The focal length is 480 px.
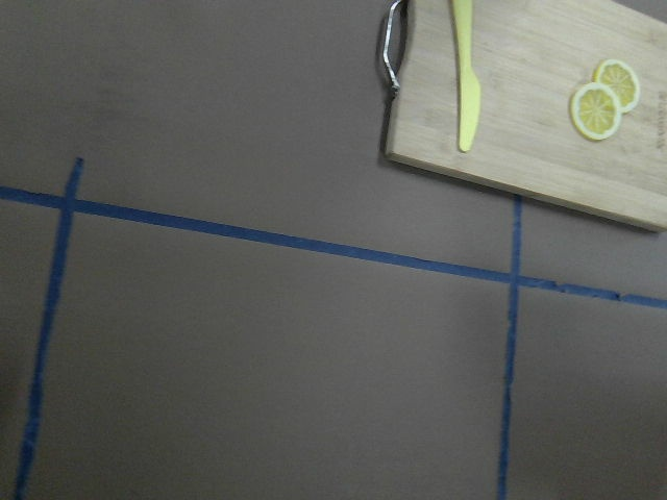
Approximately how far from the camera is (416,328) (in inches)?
17.52

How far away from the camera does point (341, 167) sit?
44.1 centimetres

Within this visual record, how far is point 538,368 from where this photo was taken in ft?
1.557

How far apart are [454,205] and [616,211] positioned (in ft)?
0.586

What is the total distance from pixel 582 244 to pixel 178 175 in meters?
0.403

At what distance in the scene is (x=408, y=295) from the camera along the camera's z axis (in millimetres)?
446

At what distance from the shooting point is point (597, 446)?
484mm

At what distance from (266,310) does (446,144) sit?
0.227 meters

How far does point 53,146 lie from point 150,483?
10.80 inches

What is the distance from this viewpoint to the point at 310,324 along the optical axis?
0.419 meters

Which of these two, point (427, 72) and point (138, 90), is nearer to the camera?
point (138, 90)

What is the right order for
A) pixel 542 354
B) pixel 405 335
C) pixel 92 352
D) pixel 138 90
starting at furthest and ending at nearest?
pixel 542 354
pixel 405 335
pixel 138 90
pixel 92 352

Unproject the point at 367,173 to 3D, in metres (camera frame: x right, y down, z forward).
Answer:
(0.031, -0.073, 0.447)

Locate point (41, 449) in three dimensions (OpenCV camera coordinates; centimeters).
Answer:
(-21.7, 14.6, 35.8)

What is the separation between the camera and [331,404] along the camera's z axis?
41.8cm

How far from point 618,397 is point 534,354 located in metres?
0.110

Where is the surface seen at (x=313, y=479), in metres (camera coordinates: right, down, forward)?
(-0.017, 0.191, 0.407)

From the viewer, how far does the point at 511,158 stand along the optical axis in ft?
1.549

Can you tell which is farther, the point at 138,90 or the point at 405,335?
the point at 405,335

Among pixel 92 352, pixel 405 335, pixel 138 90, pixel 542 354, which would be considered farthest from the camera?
pixel 542 354

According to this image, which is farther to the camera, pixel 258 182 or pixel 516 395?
pixel 516 395

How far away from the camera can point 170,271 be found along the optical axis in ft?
1.293

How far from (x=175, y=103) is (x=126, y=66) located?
0.048m
